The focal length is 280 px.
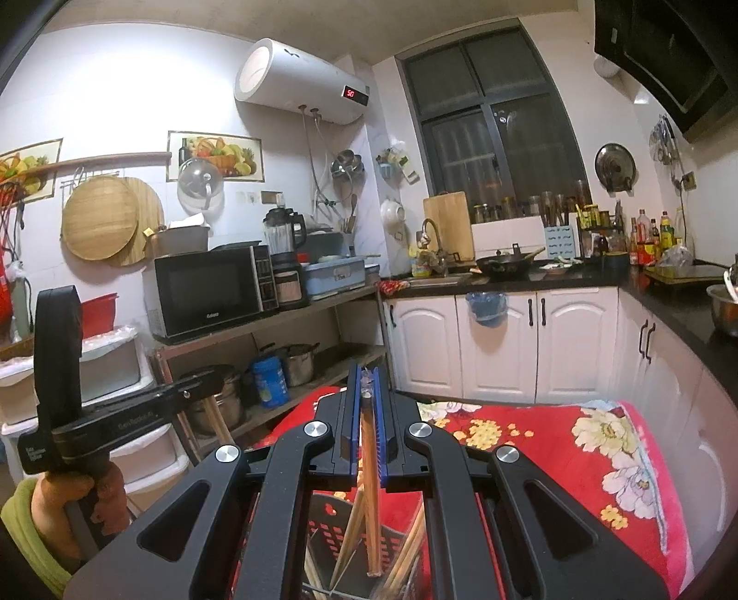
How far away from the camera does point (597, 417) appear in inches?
14.45

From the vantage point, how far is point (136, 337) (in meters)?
0.669

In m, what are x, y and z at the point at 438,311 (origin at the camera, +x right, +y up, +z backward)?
(0.367, -0.036, -1.411)

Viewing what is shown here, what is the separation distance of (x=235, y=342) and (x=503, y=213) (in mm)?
1750

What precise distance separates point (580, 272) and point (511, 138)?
42.34 inches

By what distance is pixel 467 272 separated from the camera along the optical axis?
166.0cm

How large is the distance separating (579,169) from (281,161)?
6.077ft

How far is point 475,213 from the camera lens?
68.51 inches

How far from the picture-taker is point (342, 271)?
1436 mm

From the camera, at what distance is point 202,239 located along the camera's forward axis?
2.794ft

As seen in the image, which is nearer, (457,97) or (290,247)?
(290,247)

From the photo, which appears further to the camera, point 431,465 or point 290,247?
point 290,247

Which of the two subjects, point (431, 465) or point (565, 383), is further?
point (565, 383)

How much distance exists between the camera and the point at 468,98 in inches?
63.08

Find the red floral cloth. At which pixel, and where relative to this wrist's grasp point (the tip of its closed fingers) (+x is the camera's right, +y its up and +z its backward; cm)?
(575, 462), offset (32.5, -20.9, -16.8)

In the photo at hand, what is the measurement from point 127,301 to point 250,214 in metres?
0.776

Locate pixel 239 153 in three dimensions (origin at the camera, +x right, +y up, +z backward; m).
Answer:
(-0.693, 0.823, -1.280)

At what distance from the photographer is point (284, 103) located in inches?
51.14
